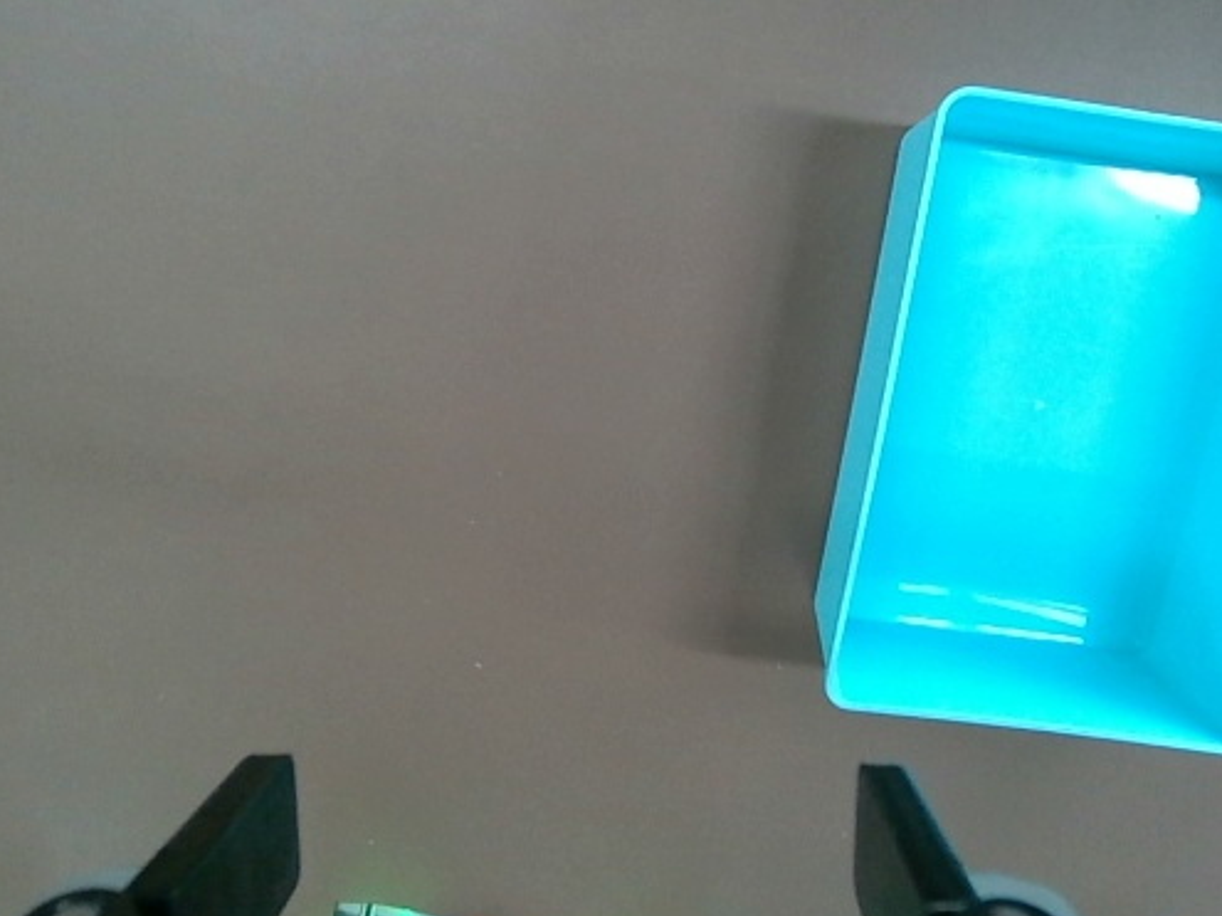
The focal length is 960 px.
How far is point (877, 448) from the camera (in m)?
0.46
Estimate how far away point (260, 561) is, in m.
0.60
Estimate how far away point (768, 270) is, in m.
0.56
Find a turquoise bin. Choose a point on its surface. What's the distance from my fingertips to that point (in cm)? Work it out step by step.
Where the fingertips would meet: at (585, 783), depth ≈ 16.4 cm
Turquoise bin: at (1131, 307), depth ≈ 55.5 cm
Ahead = object depth - fingertip depth = 55.5 - 16.4 = 39.1 cm
Right of the fingertips ≈ 29.3 cm
Down from the fingertips ≈ -13.5 cm
Total distance = √(ahead² + right² + down²) = √(39.1² + 29.3² + (-13.5)²) = 50.7 cm
